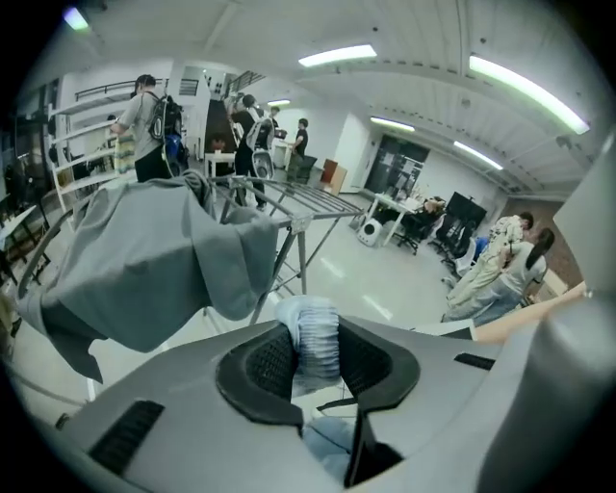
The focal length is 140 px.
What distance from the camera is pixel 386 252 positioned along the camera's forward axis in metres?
2.292

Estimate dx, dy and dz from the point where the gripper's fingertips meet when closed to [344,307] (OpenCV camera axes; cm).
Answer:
(29.1, 51.8, 114.6)

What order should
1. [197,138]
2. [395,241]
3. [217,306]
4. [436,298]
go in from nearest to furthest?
[217,306] < [436,298] < [395,241] < [197,138]

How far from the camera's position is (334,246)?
2038mm

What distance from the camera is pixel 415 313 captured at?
1357mm

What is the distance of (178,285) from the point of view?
0.663 ft

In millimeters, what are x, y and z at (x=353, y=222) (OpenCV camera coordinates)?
(788, -415, 2638)

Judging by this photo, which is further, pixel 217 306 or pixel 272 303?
pixel 272 303

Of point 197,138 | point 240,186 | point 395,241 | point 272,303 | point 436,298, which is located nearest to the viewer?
point 240,186

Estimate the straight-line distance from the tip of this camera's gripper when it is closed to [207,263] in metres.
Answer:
0.221

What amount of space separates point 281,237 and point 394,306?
1.583 metres

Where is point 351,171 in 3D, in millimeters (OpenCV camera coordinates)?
(1367, -2483, 4542)

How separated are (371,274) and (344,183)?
3829 millimetres

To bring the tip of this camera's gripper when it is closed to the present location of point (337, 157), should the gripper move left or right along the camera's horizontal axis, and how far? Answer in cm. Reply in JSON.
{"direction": "right", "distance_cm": 72.0}

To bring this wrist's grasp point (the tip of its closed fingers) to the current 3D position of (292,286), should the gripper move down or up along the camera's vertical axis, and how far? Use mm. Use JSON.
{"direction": "down", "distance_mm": 328}

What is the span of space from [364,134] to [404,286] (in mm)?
4528

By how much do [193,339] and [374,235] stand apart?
2418 mm

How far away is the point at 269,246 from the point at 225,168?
317.7 centimetres

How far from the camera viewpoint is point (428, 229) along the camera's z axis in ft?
7.690

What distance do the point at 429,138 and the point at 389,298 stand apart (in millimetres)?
4352

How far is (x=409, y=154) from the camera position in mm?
4001

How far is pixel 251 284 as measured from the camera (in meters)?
0.358

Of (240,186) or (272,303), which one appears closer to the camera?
(240,186)

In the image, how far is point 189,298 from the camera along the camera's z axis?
0.761 ft

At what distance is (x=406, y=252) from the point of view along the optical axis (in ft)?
8.262

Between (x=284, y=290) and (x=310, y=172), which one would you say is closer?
(x=284, y=290)

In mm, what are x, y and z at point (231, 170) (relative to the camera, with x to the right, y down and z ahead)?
(-1684, -1570, 2663)
